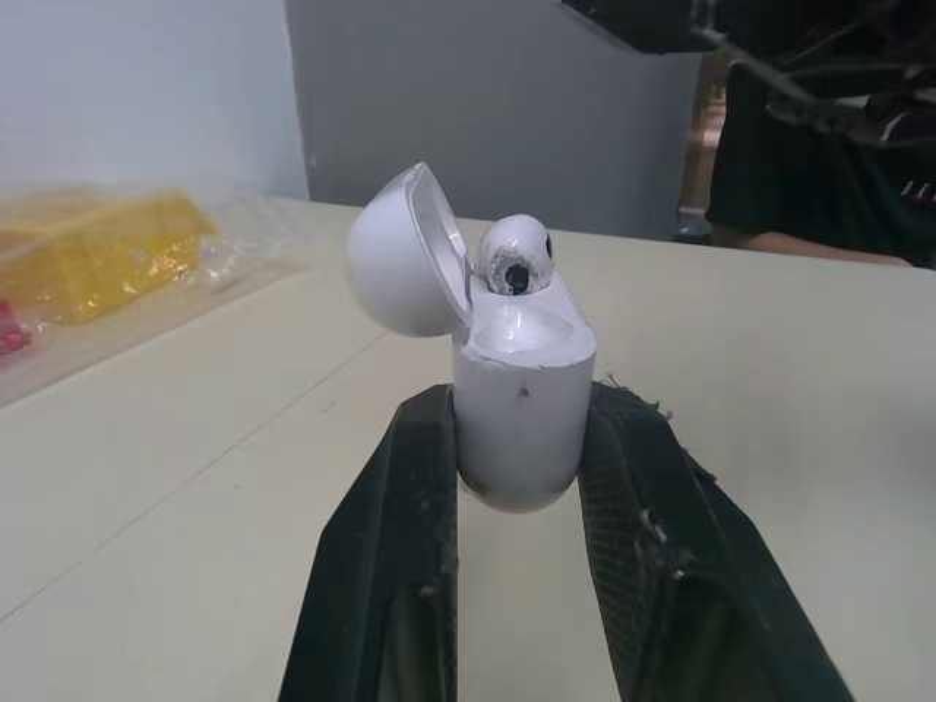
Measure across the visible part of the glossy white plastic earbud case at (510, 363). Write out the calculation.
Physical size: about 5.0 cm
Opposite edges: (399, 175), (575, 472)
Size in the image = sqrt((575 - 399)^2 + (472 - 175)^2) = 345 px
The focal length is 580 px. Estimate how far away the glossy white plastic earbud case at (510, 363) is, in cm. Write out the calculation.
Depth = focal length * physical size / size in the image = 580 * 5.0 / 345 = 8.4 cm
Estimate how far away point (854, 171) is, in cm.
80.1
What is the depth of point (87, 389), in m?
0.36
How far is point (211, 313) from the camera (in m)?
0.46
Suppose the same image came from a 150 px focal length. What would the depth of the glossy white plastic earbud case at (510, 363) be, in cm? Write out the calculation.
Depth = focal length * physical size / size in the image = 150 * 5.0 / 345 = 2.2 cm
